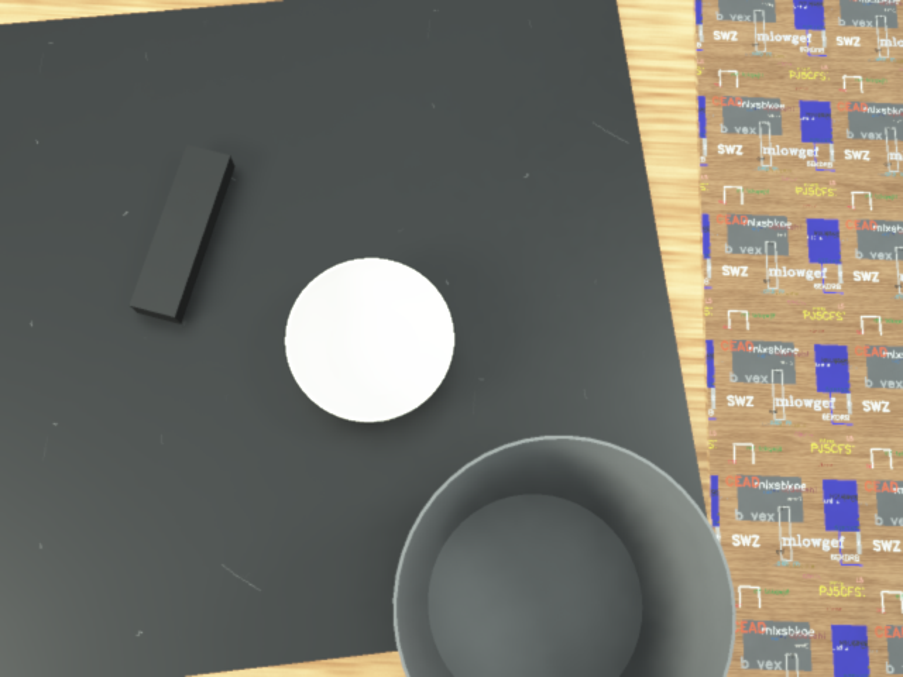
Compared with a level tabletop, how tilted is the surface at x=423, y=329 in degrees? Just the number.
39
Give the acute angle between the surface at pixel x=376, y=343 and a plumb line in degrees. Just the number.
90
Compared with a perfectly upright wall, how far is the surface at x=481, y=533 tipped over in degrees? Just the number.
90
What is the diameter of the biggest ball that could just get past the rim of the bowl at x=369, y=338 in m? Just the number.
0.08
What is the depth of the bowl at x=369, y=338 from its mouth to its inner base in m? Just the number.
0.03
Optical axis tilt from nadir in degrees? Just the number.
15
